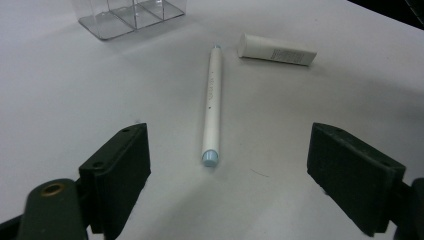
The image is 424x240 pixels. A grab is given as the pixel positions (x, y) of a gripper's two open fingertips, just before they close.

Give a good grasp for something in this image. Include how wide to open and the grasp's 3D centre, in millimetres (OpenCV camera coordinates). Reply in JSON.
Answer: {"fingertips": [[195, 92], [231, 97]], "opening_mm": 35, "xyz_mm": [1, -24, 206]}

